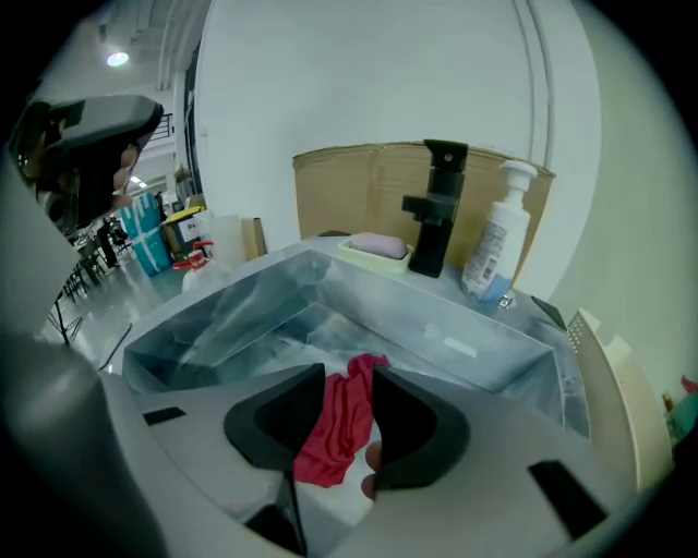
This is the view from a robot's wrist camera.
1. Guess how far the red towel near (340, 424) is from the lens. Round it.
6 in.
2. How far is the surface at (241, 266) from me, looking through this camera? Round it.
10 in.
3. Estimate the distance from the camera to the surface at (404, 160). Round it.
10 in.
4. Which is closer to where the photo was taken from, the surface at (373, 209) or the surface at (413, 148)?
The surface at (413, 148).
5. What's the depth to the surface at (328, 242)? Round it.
13 in.
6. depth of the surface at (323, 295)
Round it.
14 in.
